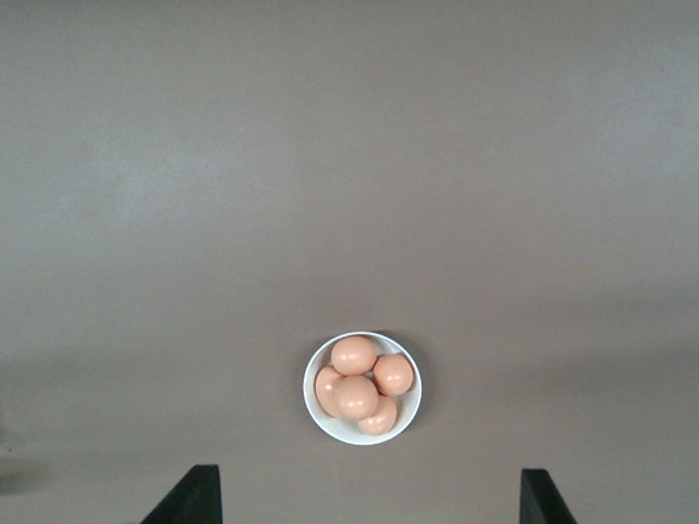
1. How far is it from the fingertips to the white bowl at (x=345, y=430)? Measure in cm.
about 37.8cm
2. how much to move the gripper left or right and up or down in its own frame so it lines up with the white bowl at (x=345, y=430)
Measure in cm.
5.1cm left; 12.4cm down
